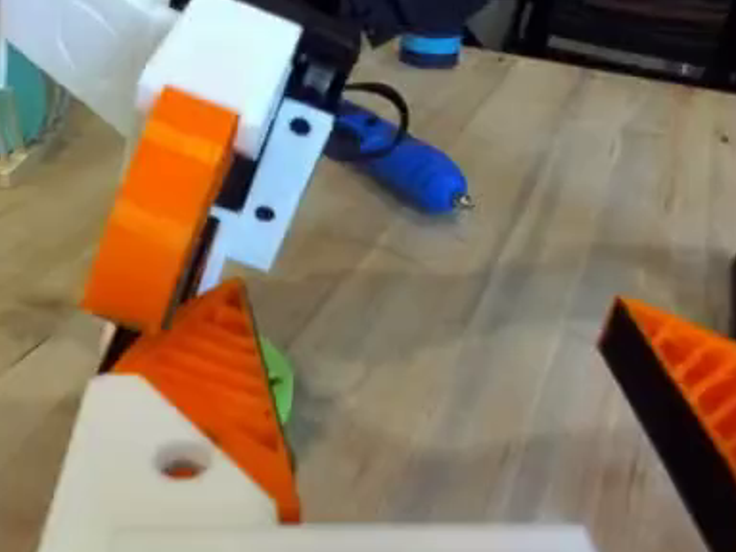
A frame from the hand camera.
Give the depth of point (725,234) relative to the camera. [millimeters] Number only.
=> 600
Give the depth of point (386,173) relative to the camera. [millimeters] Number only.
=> 594
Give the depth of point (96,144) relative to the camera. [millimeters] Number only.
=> 631
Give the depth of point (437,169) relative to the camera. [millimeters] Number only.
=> 560
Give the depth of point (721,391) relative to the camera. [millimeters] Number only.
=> 137
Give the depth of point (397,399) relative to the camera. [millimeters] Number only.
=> 402
